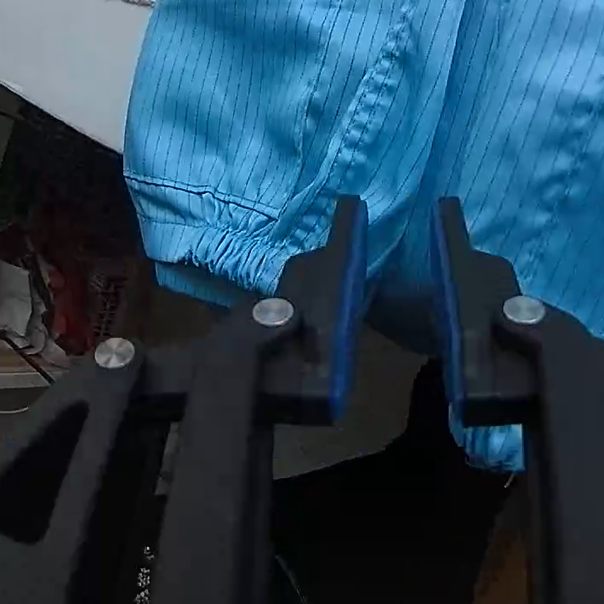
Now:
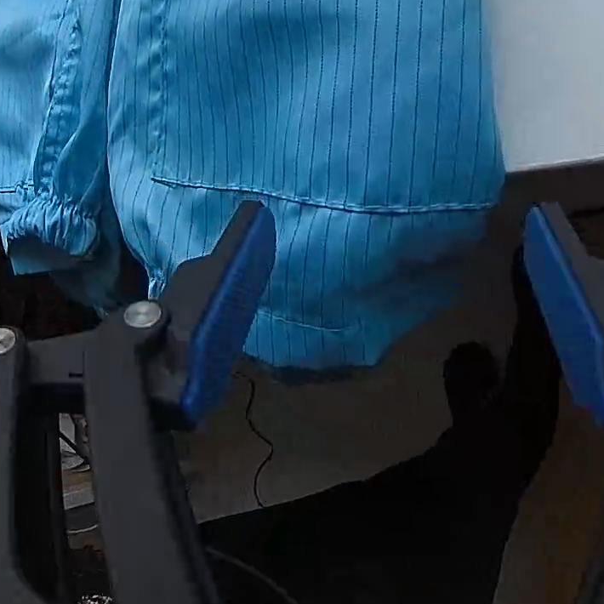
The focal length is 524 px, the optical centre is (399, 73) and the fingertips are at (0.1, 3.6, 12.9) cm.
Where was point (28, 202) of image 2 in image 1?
[227, 226]
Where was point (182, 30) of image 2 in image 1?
out of view
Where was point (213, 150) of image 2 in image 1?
[598, 297]
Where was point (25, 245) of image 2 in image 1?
[208, 277]
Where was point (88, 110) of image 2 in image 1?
[388, 167]
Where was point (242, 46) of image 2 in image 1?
out of view
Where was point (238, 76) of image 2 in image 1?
out of view
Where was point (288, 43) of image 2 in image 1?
out of view
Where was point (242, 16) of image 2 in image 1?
out of view
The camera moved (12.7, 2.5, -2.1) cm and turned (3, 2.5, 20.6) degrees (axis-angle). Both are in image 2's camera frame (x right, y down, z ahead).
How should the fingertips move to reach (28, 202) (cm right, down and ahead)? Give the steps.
Match in image 1: (227, 226)
Lens distortion: too large to triangulate
Depth: about 18.8 cm
Right of the camera: about -16.8 cm
Down from the camera: about 5.8 cm
Offset = (right, down, depth) - fingertips = (-16.8, 5.8, 18.8) - (0.1, 3.6, 12.9) = (-16.9, 2.2, 5.9) cm
Between the fingers? no
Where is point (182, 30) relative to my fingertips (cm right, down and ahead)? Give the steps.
Match in image 1: out of view, so can't triangulate
Depth: about 15.3 cm
Right of the camera: about -6.8 cm
Down from the camera: about -1.4 cm
Offset = (right, down, depth) - fingertips = (-6.8, -1.4, 15.3) - (0.1, 3.6, 12.9) = (-6.9, -5.0, 2.4) cm
Between the fingers? no
